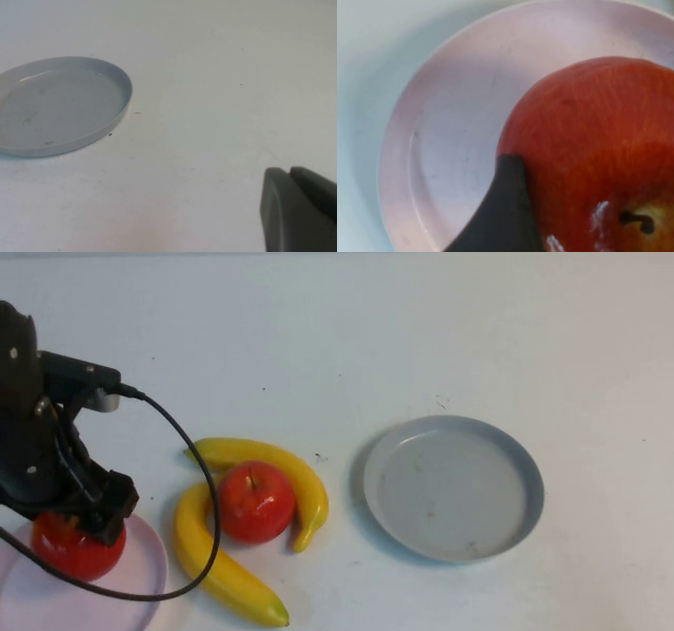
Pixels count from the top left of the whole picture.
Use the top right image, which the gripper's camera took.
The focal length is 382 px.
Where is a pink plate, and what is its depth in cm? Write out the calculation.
Pixel: (451, 120)
Edge pixels: (378, 189), (645, 7)
Apparent span = √((645 − 378)² + (189 − 7)²) = 323 px
Actual span ≈ 15.6 cm
Distance = focal length × actual span / apparent span = 382 × 15.6 / 323 = 18.4 cm
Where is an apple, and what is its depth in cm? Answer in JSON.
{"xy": [603, 125], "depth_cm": 9.9}
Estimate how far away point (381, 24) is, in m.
0.196
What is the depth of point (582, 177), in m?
0.095
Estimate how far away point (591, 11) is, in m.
0.172
